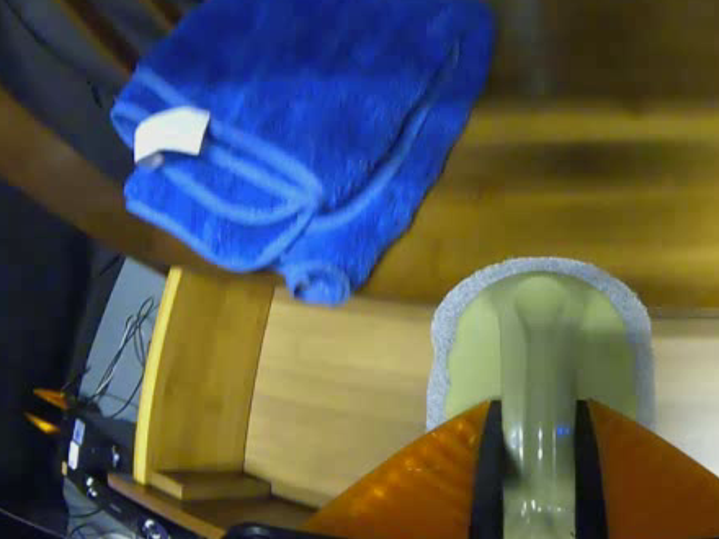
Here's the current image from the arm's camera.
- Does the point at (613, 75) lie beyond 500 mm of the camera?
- No.
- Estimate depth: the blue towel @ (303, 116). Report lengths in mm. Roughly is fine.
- Approx. 234 mm.
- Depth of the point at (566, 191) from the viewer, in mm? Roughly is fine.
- Approx. 226 mm.
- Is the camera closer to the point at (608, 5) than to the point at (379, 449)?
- Yes.
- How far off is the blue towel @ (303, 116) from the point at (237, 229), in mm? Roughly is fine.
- Approx. 70 mm.
